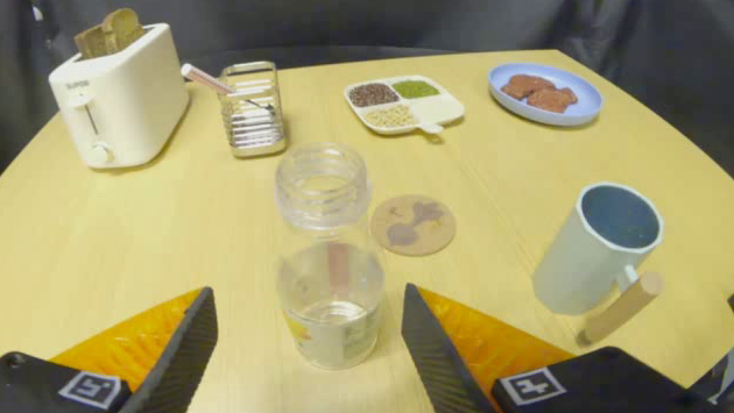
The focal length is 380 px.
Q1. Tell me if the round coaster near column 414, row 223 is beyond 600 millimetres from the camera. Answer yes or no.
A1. No.

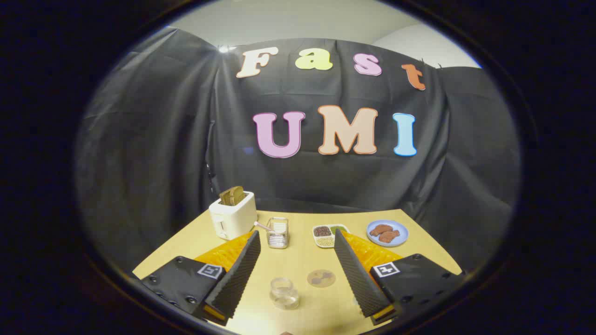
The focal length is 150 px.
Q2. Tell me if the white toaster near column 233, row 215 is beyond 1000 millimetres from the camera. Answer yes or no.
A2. No.

